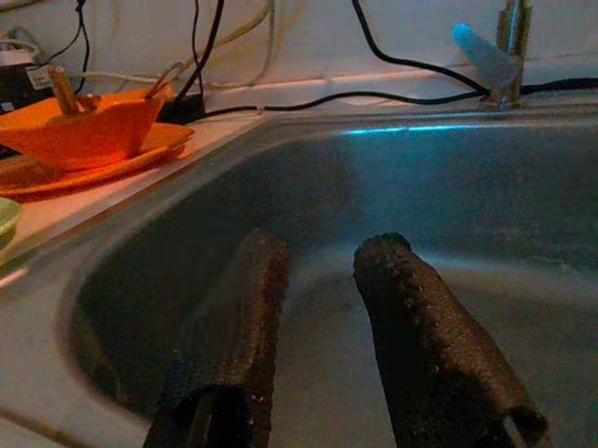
For the spot at (368,262) versus the spot at (94,385), the deeper object is the spot at (94,385).
The depth of the spot at (89,104) is thirty-one centimetres.
The depth at the spot at (102,186) is thirty-three centimetres.
From the lens, the spot at (14,347) is about fifteen centimetres away.
